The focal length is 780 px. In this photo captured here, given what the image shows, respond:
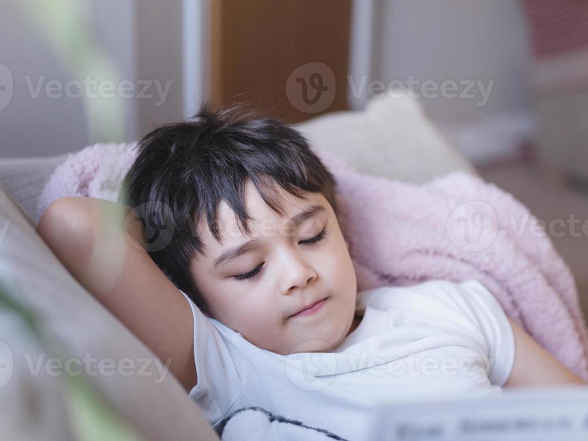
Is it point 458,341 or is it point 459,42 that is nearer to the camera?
point 458,341

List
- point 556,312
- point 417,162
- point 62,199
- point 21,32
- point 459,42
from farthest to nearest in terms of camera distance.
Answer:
point 459,42, point 21,32, point 417,162, point 556,312, point 62,199

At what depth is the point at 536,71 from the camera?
7.60 ft

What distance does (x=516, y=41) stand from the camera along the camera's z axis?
8.82 feet

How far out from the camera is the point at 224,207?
0.81 meters

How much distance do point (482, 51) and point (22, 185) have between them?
2034 mm

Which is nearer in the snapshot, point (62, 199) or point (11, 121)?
point (62, 199)

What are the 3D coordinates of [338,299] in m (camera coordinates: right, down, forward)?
(0.05, 0.08, 0.83)

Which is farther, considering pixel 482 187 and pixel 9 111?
pixel 9 111

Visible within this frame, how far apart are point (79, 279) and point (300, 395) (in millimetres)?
249

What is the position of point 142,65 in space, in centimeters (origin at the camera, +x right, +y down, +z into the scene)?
(-34, -35, 180)

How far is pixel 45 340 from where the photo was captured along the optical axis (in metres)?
0.49

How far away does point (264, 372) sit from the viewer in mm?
799

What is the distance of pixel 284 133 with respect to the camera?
0.90 m

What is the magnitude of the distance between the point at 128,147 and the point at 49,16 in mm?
827

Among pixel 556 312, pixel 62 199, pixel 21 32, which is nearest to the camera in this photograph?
pixel 62 199

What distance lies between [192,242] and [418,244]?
1.04 ft

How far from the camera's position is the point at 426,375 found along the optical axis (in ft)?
2.60

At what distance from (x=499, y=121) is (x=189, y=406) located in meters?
2.40

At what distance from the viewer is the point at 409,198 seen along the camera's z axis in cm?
101

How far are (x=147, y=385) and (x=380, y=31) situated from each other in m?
2.01

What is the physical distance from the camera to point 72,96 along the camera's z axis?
5.37 feet

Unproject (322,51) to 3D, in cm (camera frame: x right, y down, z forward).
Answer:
(8, -47, 219)
